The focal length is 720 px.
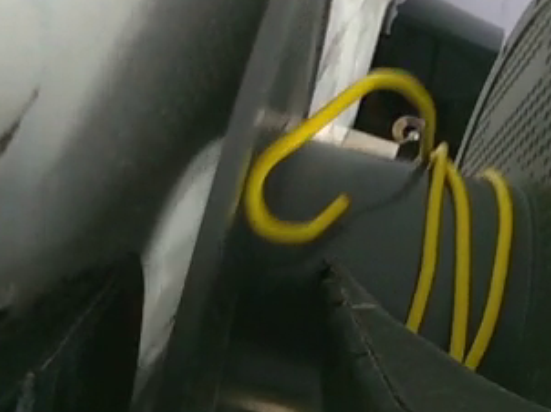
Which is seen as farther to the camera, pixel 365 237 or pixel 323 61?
pixel 323 61

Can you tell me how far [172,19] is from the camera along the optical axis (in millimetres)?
131

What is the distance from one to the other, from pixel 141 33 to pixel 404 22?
0.328m

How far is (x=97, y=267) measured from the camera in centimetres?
13.6

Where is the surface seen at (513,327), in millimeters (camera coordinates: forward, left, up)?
(164, -54, -27)

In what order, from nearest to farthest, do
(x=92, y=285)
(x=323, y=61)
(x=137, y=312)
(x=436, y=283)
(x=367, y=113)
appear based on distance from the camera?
(x=92, y=285) < (x=137, y=312) < (x=436, y=283) < (x=323, y=61) < (x=367, y=113)

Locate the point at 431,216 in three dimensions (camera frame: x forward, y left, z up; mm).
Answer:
(172, -37, -2)

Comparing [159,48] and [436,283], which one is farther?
[436,283]

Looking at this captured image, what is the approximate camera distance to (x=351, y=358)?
0.315ft

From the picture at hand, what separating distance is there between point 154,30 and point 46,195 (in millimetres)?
36

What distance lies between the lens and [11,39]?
86 millimetres

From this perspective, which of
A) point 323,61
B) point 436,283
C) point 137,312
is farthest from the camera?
point 323,61

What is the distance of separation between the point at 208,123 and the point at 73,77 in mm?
70

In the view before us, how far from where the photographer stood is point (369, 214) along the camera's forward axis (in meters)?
0.171

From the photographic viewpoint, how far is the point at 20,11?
8.6 cm

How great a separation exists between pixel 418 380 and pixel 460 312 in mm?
81

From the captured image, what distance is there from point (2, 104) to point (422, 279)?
10.7 cm

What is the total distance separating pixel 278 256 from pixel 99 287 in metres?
0.052

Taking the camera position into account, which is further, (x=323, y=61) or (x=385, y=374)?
(x=323, y=61)

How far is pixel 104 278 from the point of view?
0.130 metres

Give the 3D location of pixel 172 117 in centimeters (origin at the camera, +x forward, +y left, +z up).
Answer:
(14.8, 2.2, 1.8)

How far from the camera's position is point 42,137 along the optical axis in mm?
101

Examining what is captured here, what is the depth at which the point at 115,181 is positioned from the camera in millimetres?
131
